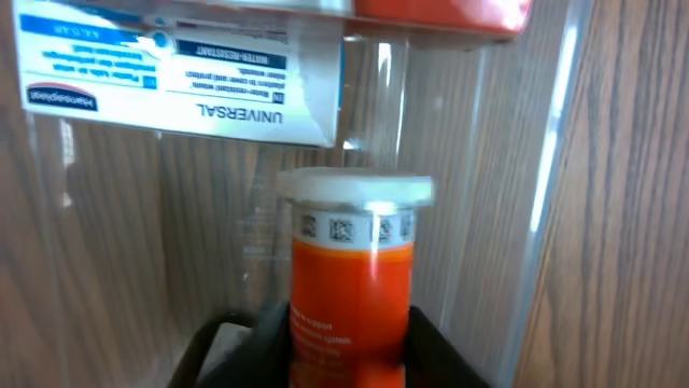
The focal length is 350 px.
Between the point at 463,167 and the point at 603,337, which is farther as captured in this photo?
the point at 603,337

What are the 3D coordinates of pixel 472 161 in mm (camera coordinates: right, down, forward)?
(61, -17, 171)

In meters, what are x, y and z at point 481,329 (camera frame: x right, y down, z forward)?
(0.076, 0.075, 0.195)

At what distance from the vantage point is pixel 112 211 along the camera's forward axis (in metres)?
0.167

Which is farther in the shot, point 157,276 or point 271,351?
point 157,276

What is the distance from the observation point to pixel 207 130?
0.309 ft

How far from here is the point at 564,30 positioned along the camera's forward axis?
0.158 metres

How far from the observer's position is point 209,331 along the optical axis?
183 millimetres

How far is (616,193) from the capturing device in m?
0.180

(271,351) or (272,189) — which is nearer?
(271,351)

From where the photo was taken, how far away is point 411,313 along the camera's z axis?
8.4 cm

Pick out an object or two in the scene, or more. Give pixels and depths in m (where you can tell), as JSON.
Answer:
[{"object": "red box", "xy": [443, 11]}, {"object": "white box", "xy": [183, 86], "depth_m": 0.089}]

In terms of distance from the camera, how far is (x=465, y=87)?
162 millimetres

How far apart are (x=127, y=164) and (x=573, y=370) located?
0.884ft

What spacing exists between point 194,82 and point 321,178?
4.7 cm

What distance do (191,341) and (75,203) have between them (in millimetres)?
89

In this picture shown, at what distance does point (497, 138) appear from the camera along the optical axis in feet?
0.553

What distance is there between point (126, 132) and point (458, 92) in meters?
0.153
